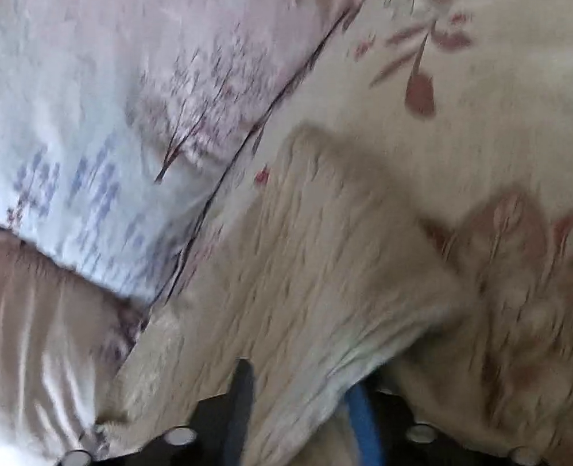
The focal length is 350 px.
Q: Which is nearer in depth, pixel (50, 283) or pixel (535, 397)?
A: pixel (535, 397)
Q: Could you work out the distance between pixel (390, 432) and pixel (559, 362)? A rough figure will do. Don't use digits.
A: five centimetres
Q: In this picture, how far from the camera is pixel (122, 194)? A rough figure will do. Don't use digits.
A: twenty-eight centimetres
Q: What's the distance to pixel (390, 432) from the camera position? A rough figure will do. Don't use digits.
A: seven centimetres
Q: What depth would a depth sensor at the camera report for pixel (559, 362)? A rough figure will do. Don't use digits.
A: seven centimetres
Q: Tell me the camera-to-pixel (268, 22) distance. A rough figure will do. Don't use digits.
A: twenty-four centimetres
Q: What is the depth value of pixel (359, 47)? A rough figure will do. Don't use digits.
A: twenty-two centimetres
